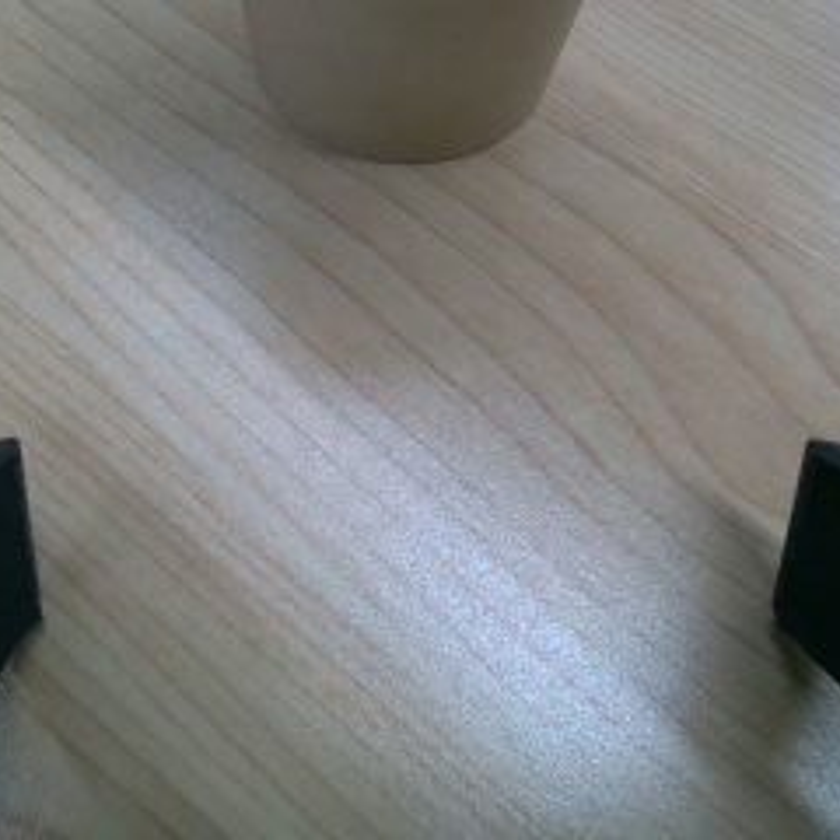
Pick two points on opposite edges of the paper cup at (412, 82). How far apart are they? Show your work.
Real span: about 4.7 cm
Endpoints: (260, 82), (547, 82)
Apparent span = 547 - 260 = 287 px
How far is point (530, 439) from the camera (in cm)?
10.6
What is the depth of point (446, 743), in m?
0.090
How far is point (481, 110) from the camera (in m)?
0.118
